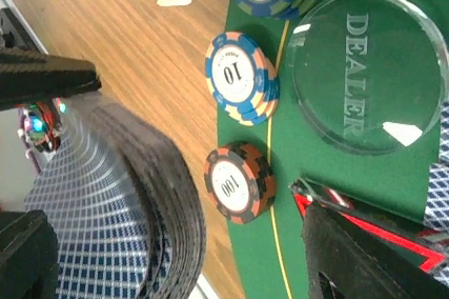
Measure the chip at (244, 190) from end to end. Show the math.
Real span ≈ 3.7 cm
Endpoints: (222, 146), (257, 216)
Span in the image = √((257 - 222)² + (216 - 146)²) = 78 px
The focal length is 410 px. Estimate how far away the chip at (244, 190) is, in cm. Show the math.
Depth = focal length × real span / span in the image = 410 × 3.7 / 78 = 19.4 cm
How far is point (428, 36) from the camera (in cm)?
13.0
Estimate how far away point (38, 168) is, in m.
0.49
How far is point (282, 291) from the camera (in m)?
0.21
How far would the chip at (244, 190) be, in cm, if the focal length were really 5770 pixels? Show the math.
Depth = focal length × real span / span in the image = 5770 × 3.7 / 78 = 273.7 cm
